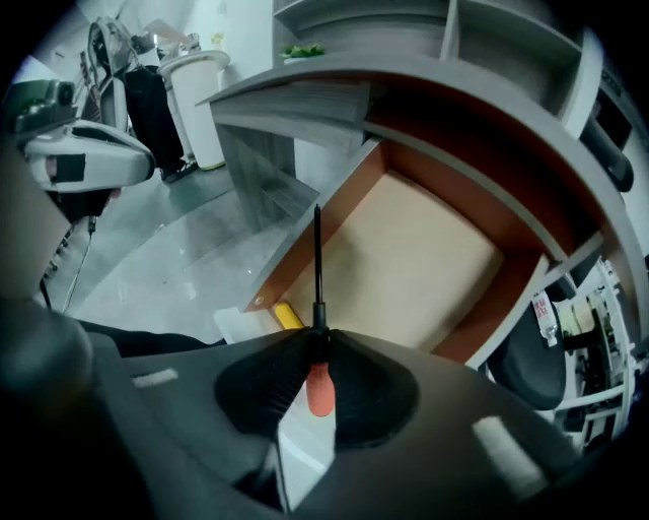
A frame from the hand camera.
The scene depth at the screwdriver seen at 317,266 is 11.3 centimeters.
Looking at the open wooden drawer seen at 416,254 and pixel 284,139, the one further back is pixel 284,139.
The additional distance from the camera to pixel 365,244, beyond pixel 327,333, is 5.6 centimeters.
Measured point to point, the open wooden drawer seen at 416,254 and the screwdriver seen at 317,266 are 10.4 centimeters apart.
The depth of pixel 230,181 exceeds that of pixel 249,300 by 58.3 centimeters.
Pixel 191,185 sits 72.9 centimeters from the camera.
